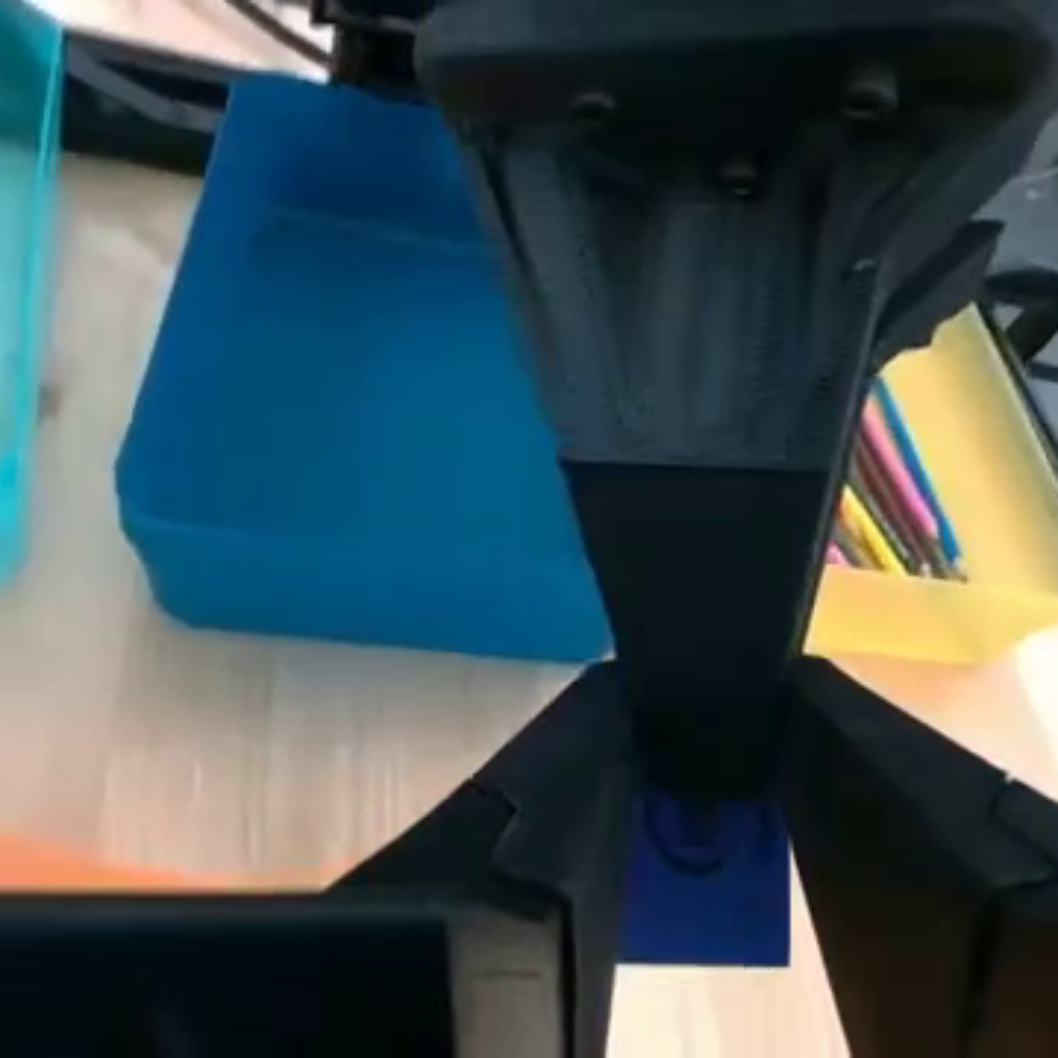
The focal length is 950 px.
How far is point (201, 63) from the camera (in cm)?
46.4
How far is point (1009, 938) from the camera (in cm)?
5.5
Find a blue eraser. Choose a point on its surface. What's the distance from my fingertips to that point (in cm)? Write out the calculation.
Where the fingertips would meet: at (698, 695), depth ≈ 10.9 cm
Blue eraser: at (709, 853), depth ≈ 10.3 cm
Ahead = object depth − fingertip depth = 10.3 − 10.9 = -0.6 cm
Right of the fingertips ≈ 0.1 cm
Down from the fingertips ≈ 1.6 cm
Distance = √(ahead² + right² + down²) = √((-0.6)² + 0.1² + 1.6²) = 1.7 cm
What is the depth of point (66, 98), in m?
0.431
